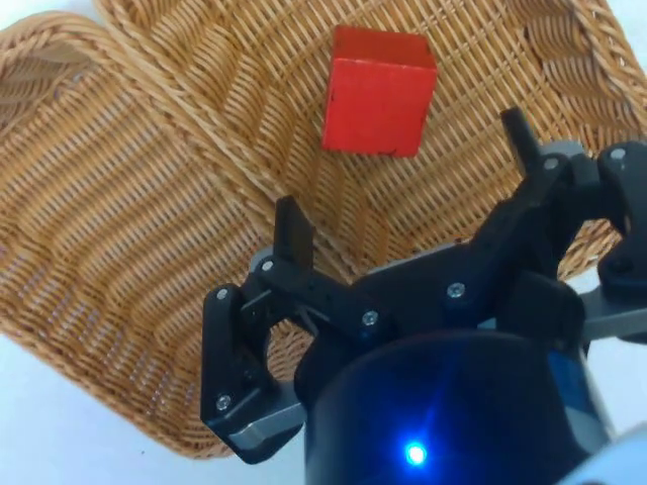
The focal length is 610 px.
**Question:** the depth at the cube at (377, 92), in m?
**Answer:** About 0.303 metres.

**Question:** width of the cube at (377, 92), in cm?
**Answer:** Something like 5.2 centimetres.

